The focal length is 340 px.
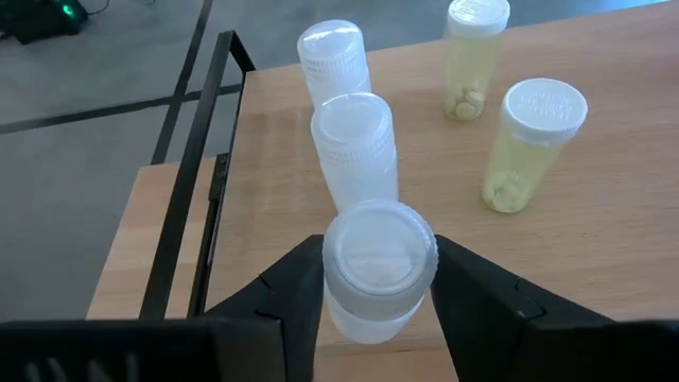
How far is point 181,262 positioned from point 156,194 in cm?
10.8

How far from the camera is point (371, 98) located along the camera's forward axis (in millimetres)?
137

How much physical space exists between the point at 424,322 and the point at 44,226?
80.34 inches

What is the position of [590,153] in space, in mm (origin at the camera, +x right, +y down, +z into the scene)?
(128, -21, 176)

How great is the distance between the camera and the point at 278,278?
74mm

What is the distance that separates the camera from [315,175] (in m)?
0.200

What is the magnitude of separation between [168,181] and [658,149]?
1.444 ft

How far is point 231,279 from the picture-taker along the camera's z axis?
0.175 m

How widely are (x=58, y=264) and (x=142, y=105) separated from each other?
0.950 m

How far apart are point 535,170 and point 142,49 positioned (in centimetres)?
273.0

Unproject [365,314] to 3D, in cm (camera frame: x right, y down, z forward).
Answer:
(0.6, 3.3, 9.4)

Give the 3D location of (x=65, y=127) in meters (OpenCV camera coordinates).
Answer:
(-1.611, -0.385, 1.971)

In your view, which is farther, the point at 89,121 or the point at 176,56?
the point at 176,56

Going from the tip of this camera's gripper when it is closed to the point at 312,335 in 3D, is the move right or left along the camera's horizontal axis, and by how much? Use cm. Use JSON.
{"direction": "left", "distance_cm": 1.8}

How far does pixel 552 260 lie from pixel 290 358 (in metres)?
0.133

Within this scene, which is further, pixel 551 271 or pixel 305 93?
pixel 305 93

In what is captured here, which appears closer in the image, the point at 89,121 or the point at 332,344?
the point at 332,344

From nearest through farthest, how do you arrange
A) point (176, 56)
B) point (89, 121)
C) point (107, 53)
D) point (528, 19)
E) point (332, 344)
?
point (332, 344) < point (528, 19) < point (89, 121) < point (176, 56) < point (107, 53)

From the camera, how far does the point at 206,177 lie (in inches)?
15.71

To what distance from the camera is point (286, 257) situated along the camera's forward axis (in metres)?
0.087

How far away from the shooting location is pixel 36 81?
2301mm

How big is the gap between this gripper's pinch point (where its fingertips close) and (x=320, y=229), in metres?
0.074

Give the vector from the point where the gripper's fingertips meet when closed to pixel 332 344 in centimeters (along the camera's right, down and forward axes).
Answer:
(-1.4, 4.5, 3.7)

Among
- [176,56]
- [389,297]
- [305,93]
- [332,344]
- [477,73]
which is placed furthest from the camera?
[176,56]

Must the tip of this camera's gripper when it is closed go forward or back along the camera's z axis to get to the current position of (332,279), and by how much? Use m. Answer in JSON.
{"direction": "back", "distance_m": 0.017}

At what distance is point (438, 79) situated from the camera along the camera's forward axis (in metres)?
0.221

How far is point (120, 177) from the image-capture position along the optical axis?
167.0 cm
